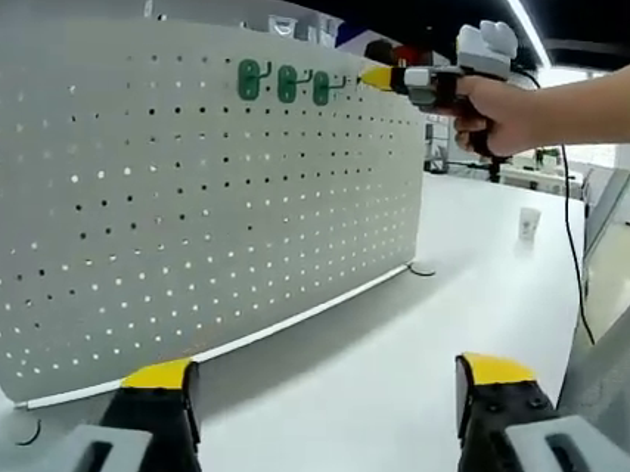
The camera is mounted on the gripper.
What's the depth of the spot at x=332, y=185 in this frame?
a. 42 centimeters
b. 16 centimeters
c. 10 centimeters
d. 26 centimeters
a. 42 centimeters
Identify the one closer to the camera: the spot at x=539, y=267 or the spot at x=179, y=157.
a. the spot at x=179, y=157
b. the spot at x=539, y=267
a. the spot at x=179, y=157
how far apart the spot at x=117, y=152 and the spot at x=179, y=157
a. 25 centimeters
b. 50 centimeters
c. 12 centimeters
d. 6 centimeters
d. 6 centimeters
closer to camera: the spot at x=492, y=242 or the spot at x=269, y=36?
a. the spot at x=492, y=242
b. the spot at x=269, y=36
b. the spot at x=269, y=36
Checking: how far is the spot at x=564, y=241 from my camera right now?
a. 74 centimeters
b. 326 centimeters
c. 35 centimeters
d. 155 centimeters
a. 74 centimeters
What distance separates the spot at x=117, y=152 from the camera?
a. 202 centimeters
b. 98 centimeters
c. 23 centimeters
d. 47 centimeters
c. 23 centimeters
